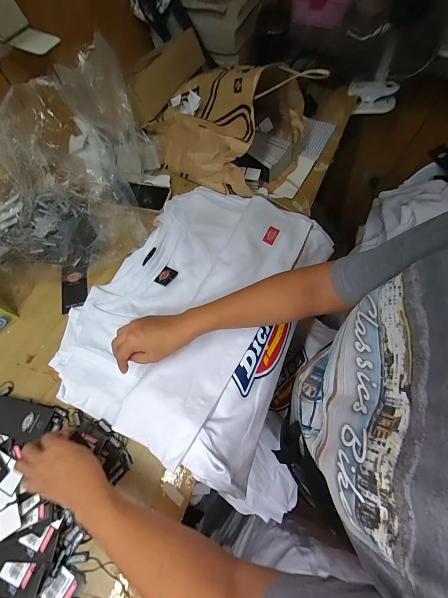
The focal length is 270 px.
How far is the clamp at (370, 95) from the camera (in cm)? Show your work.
Endpoints: (347, 90), (398, 90)
True span ≈ 14.5 cm
Apparent span = 398 - 347 = 51 px
Distance = focal length * true span / apparent span = 270 * 14.5 / 51 = 76.8 cm
